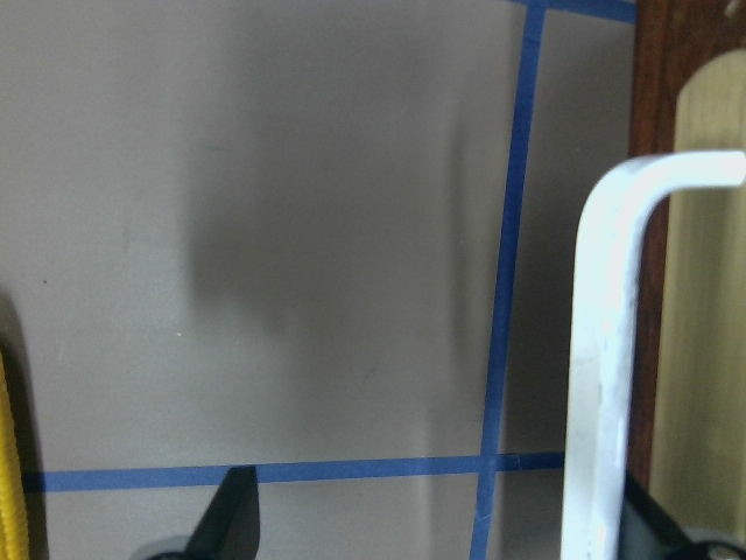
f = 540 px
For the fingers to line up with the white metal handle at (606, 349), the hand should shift 4.5 cm right.
